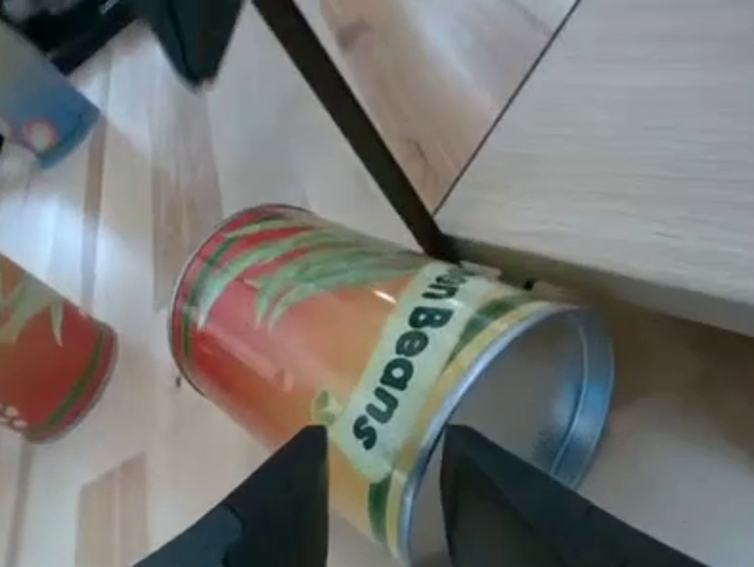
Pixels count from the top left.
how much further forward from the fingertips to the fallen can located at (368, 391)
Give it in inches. The fallen can located at (368, 391) is 0.5 in ahead.
